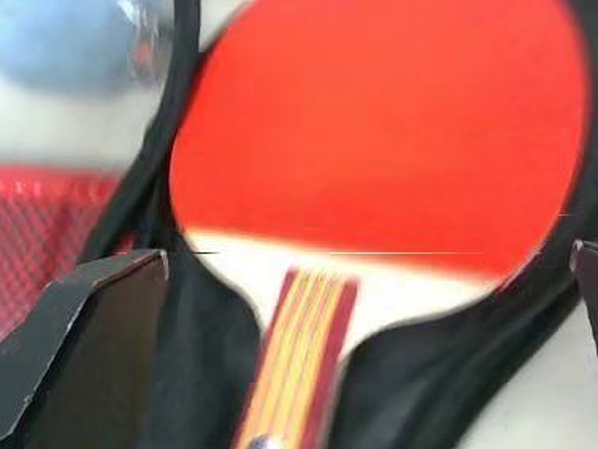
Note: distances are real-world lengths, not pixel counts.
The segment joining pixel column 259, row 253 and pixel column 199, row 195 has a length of 3 centimetres.
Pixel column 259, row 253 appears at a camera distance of 21 centimetres.
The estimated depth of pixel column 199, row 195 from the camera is 22 centimetres.
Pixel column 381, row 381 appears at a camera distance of 19 centimetres.
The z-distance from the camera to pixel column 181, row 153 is 23 centimetres.
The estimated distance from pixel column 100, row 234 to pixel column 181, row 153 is 4 centimetres.
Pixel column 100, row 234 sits 22 centimetres from the camera.
